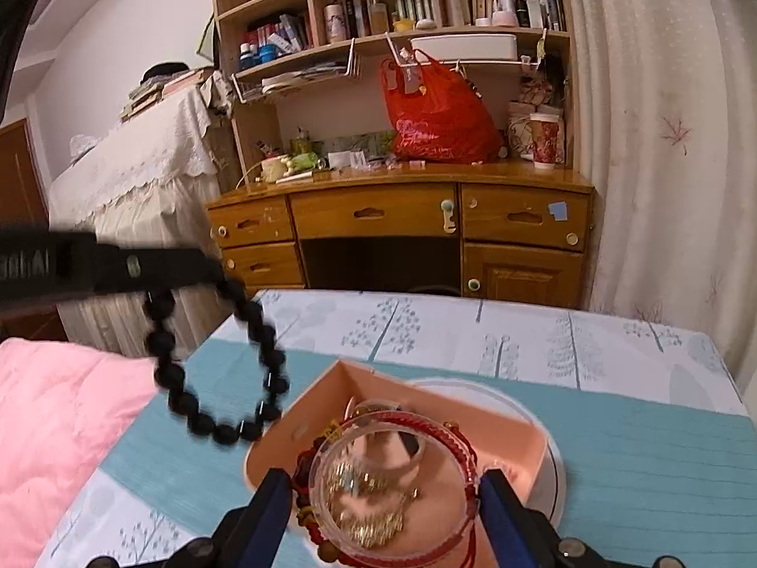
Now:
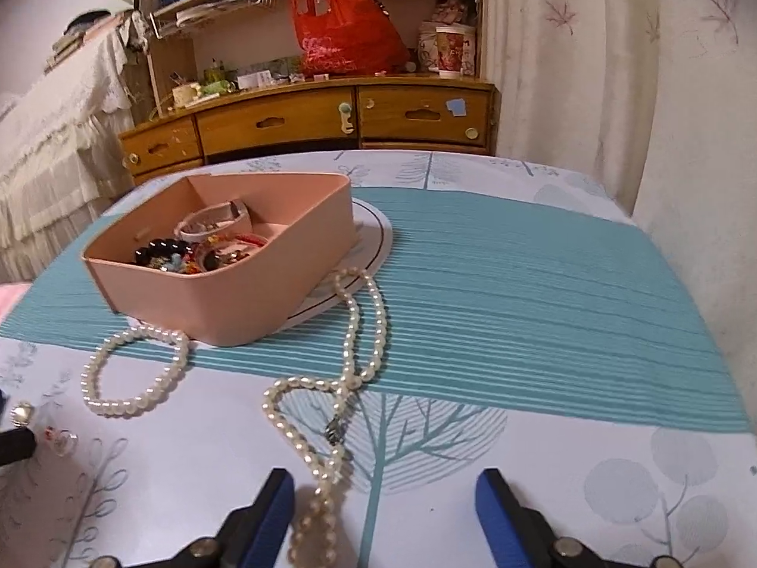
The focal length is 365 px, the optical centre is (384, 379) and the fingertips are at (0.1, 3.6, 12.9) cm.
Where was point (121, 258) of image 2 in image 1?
[286, 466]
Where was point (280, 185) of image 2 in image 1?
[463, 412]
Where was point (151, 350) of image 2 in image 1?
out of view
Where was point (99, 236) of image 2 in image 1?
[260, 440]
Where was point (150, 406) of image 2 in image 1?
out of view
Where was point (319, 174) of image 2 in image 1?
[512, 418]
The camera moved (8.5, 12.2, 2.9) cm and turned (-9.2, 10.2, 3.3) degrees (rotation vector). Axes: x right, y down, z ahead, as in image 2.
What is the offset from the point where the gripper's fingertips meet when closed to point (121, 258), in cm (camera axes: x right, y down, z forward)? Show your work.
In image 1: (286, 466)
Lens distortion: too large to triangulate
Depth ≈ 21.9 cm
Right of the camera ≈ -20.6 cm
Down from the camera ≈ -9.4 cm
From the fingertips = (right, down, depth) − fingertips = (-20.6, -9.4, 21.9) − (0.1, 3.6, 12.9) = (-20.7, -13.0, 9.0) cm
Between the fingers? no
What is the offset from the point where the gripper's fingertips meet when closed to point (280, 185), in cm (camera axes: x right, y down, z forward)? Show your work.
In image 1: (463, 412)
Lens distortion: too large to triangulate
Depth ≈ 23.1 cm
Right of the camera ≈ -7.6 cm
Down from the camera ≈ -14.1 cm
From the fingertips = (right, down, depth) − fingertips = (-7.6, -14.1, 23.1) − (0.1, 3.6, 12.9) = (-7.7, -17.7, 10.2) cm
Between the fingers? no
